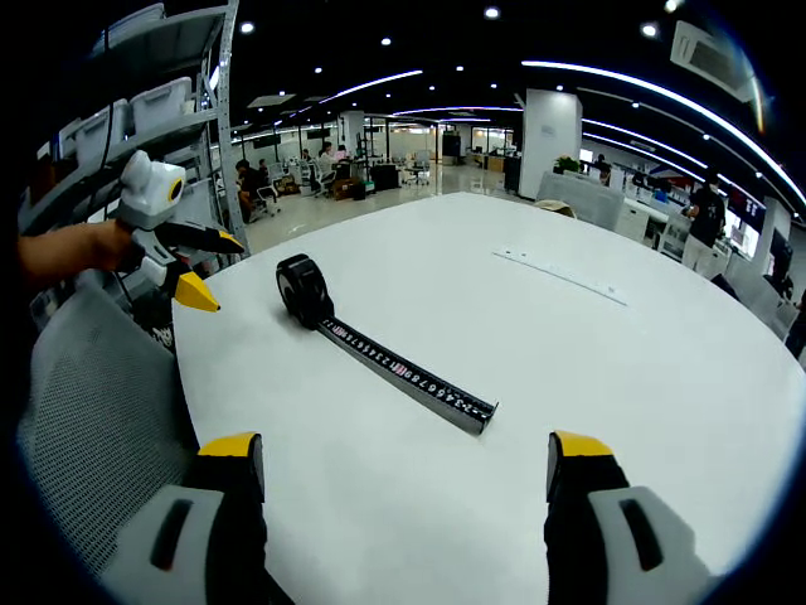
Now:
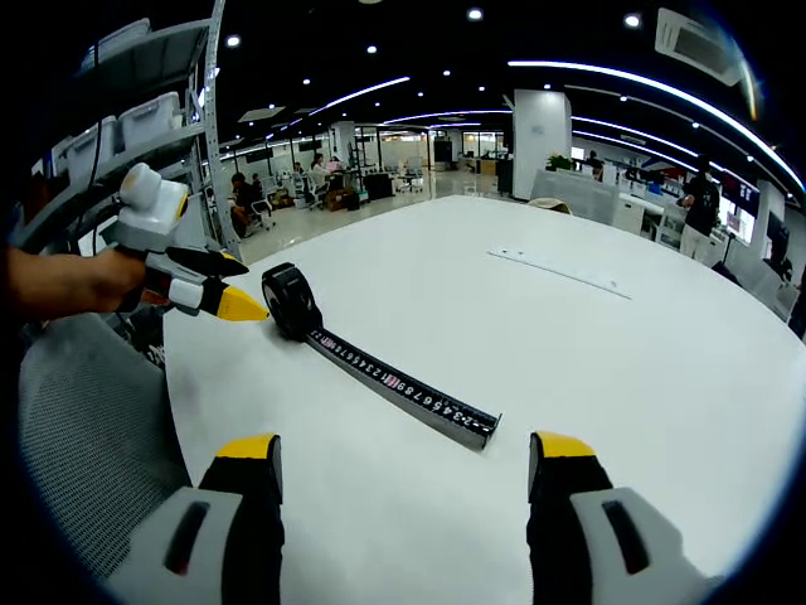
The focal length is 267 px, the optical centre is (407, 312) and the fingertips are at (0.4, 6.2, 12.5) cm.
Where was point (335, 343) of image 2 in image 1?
[346, 332]
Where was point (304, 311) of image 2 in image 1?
[317, 301]
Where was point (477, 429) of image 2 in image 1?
[476, 415]
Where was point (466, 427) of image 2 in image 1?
[466, 414]
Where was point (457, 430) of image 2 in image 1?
[458, 416]
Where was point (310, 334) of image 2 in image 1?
[322, 323]
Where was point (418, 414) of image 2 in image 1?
[423, 400]
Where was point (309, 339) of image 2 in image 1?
[321, 327]
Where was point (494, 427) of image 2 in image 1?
[491, 414]
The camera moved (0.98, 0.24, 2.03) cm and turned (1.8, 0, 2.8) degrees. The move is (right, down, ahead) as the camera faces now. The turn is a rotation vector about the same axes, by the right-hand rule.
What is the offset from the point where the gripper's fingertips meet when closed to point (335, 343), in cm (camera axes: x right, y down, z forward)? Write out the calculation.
In image 1: (346, 332)
Lens distortion: too large to triangulate
Depth ~ 29.5 cm
Right of the camera ~ -8.2 cm
Down from the camera ~ 3.5 cm
Offset = (right, down, depth) - fingertips = (-8.2, 3.5, 29.5) - (0.4, 6.2, 12.5) = (-8.6, -2.7, 17.0) cm
Between the fingers? no
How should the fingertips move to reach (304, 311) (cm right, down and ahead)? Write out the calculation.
In image 1: (317, 301)
Lens distortion: too large to triangulate
Depth ~ 30.2 cm
Right of the camera ~ -12.4 cm
Down from the camera ~ -0.1 cm
Offset = (right, down, depth) - fingertips = (-12.4, -0.1, 30.2) - (0.4, 6.2, 12.5) = (-12.8, -6.3, 17.7) cm
Between the fingers? no
